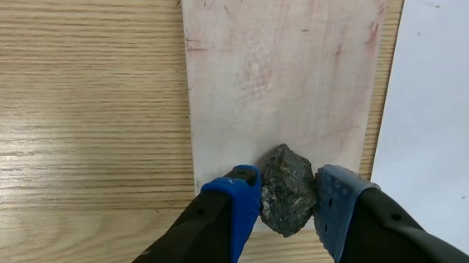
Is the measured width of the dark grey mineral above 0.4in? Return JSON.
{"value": true}

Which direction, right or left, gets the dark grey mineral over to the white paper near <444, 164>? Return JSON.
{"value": "right"}

